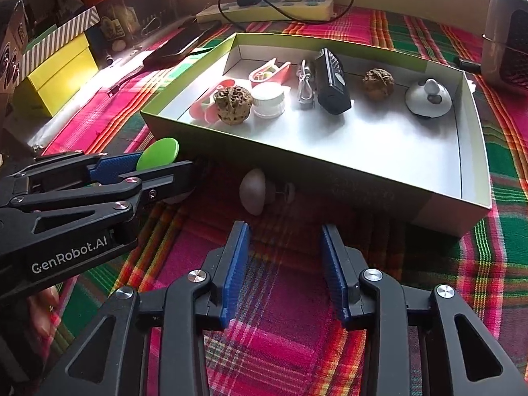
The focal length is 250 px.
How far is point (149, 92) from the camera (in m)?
0.260
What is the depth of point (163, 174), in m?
0.124
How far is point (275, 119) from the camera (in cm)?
19.5
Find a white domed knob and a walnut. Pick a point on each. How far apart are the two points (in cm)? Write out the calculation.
White domed knob: pixel (431, 88), depth ≈ 16.8 cm
Walnut: pixel (233, 101), depth ≈ 17.4 cm
Gap in the image plane ≈ 15.9 cm
Depth gap = 17.4 - 16.8 = 0.6 cm
Distance = √(gap in the image plane² + depth gap²) = √(15.9² + 0.6²) = 15.9 cm
